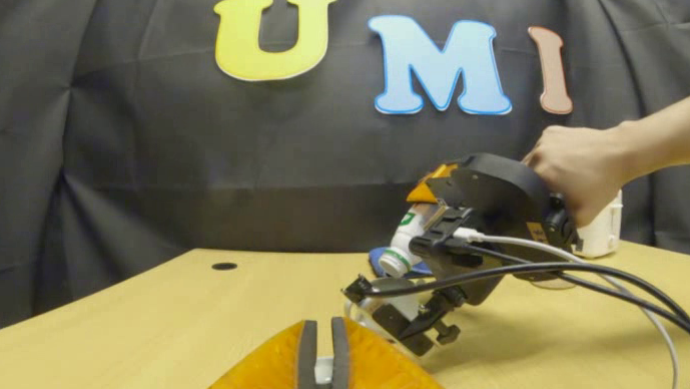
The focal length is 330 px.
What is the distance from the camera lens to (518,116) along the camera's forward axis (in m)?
0.76

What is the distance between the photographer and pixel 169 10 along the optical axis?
0.69 m

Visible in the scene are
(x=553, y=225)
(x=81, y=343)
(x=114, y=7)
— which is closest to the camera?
(x=553, y=225)

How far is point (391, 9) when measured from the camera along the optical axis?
0.73 meters

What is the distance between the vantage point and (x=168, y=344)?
31.5cm

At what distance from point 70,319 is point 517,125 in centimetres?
105.9

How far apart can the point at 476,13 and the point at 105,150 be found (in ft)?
3.64

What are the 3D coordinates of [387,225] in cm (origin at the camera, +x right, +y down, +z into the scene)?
(10.4, 8.6, 79.2)

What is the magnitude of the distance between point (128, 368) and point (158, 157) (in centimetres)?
63.1

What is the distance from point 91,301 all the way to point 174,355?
0.25 meters

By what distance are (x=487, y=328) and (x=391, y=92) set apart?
2.016 ft

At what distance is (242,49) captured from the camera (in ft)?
2.35

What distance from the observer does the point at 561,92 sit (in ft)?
2.49

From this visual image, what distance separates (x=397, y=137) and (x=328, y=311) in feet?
1.59

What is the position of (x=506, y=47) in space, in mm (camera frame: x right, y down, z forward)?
(461, -458, 739)

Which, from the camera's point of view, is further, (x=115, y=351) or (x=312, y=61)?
(x=312, y=61)

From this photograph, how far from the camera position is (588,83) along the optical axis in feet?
2.47

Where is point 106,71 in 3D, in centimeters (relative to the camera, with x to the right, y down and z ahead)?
(-66.6, -38.8, 66.4)

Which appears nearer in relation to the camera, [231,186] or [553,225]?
[553,225]

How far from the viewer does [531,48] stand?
0.74 meters

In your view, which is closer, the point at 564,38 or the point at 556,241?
the point at 556,241

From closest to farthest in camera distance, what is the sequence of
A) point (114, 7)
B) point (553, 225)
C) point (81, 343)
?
point (553, 225) < point (81, 343) < point (114, 7)

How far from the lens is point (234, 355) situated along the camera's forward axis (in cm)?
31.4
